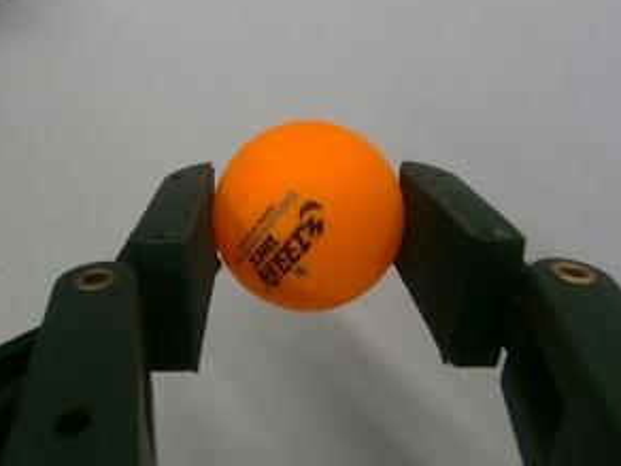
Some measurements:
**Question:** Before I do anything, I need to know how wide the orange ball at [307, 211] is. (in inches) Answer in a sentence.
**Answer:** A grasp on the orange ball at [307, 211] requires a jaw opening of about 1.5 inches.

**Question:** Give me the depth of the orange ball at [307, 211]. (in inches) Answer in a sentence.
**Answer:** The camera sees the orange ball at [307, 211] at a depth of 3.4 inches.

